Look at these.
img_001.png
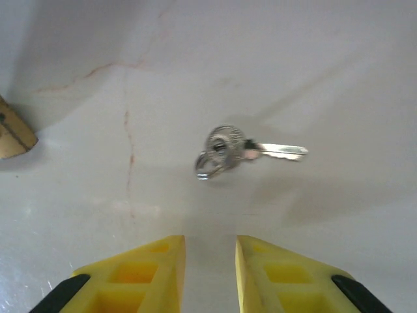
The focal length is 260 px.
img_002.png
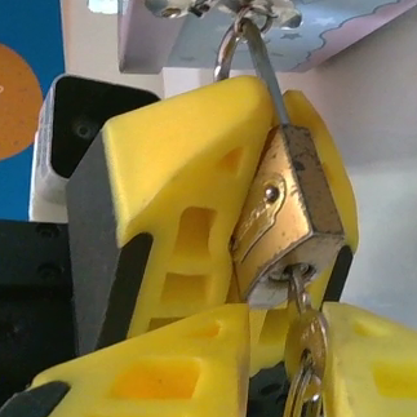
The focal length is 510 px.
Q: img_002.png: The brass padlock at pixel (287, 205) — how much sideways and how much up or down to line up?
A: Right by 0.000 metres; up by 0.023 metres.
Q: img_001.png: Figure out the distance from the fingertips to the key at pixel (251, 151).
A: Roughly 0.038 metres.
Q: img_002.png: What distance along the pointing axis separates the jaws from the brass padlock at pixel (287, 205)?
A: Roughly 0.007 metres.
